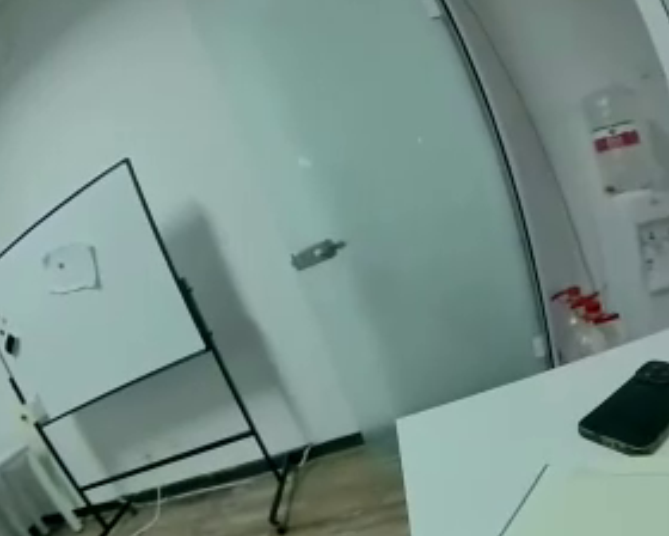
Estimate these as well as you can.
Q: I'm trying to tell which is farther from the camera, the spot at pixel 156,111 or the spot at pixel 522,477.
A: From the camera's viewpoint, the farther of the spot at pixel 156,111 and the spot at pixel 522,477 is the spot at pixel 156,111.
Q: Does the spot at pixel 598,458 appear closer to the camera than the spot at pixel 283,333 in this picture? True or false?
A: True
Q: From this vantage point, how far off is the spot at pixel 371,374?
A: The spot at pixel 371,374 sits 1.5 meters from the camera.
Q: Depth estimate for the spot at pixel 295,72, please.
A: The spot at pixel 295,72 is at a depth of 1.4 meters.
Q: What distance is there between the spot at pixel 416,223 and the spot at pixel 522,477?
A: The vector from the spot at pixel 416,223 to the spot at pixel 522,477 has a length of 1.2 meters.
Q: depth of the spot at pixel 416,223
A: From the lens, the spot at pixel 416,223 is about 1.4 meters away.
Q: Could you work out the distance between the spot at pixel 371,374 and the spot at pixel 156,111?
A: The vector from the spot at pixel 371,374 to the spot at pixel 156,111 has a length of 1.6 meters.
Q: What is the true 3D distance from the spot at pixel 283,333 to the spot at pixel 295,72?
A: The spot at pixel 283,333 and the spot at pixel 295,72 sit about 1.1 meters from each other.
